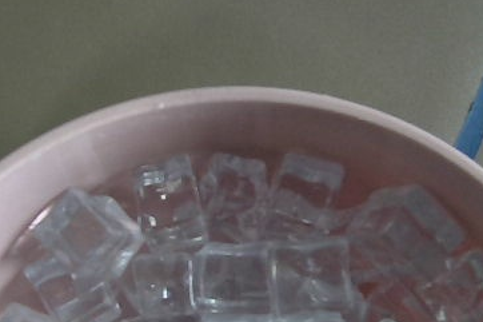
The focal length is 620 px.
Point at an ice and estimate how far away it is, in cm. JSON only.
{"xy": [167, 187], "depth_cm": 19.8}
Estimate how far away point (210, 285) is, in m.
0.20
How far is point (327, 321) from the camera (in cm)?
19.2
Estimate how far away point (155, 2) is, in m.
0.24
